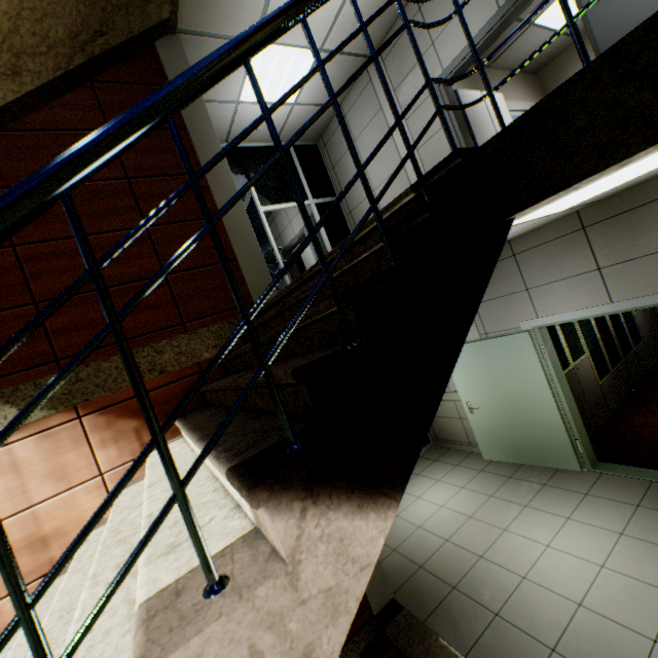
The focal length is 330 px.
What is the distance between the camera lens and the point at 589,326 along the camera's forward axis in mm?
5578

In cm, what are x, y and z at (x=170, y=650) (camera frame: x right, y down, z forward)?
(-28, 56, 57)

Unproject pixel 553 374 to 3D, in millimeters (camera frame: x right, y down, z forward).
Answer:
(3035, 618, 4445)

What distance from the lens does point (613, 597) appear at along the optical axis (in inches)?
112

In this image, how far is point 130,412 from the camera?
2.86 metres

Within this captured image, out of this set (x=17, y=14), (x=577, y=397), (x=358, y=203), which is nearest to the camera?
(x=17, y=14)

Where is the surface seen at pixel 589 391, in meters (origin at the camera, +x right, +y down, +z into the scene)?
(4.12, 0.98, 5.20)

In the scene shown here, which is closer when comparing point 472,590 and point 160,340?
point 160,340

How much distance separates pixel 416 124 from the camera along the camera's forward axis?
16.2ft

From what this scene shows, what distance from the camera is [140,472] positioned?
282 centimetres

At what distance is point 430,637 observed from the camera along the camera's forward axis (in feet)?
10.1

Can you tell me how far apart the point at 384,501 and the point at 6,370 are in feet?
10.3

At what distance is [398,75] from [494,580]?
6614 millimetres

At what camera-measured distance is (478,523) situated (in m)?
4.26

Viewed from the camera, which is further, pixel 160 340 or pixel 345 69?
pixel 345 69

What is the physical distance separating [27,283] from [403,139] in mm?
3124

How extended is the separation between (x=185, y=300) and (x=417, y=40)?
471cm

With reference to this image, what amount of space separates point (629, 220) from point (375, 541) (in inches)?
166

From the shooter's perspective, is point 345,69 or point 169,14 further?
point 345,69

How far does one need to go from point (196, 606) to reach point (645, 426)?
6621 mm

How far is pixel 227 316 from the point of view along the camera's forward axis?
3402 millimetres

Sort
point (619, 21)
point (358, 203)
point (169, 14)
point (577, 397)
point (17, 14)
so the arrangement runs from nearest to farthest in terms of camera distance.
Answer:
point (17, 14) < point (619, 21) < point (169, 14) < point (577, 397) < point (358, 203)

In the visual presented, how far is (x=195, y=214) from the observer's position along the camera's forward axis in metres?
3.44
